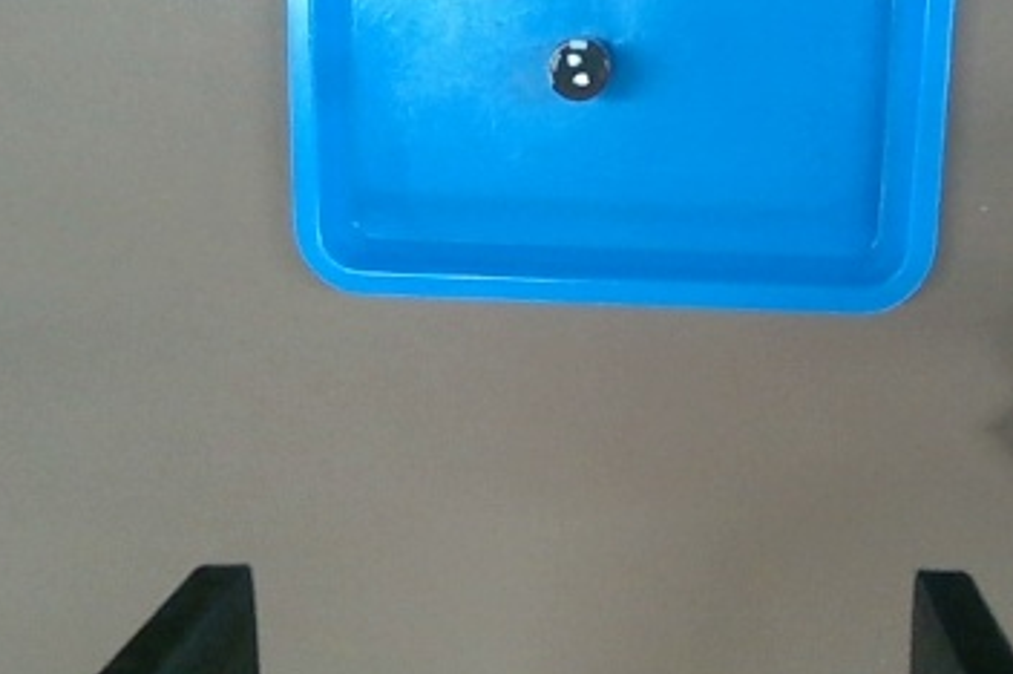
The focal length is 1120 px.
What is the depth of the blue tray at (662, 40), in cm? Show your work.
True size ~ 33.4 cm
Edge pixels: (288, 34), (950, 46)
Size in pixels = sqrt((950 - 288)**2 + (46 - 34)**2) = 662 px
Depth = focal length * true size / size in pixels = 1120 * 33.4 / 662 = 56.5 cm
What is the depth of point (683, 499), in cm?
63.5
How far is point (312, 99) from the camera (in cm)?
57.2
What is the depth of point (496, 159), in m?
0.601
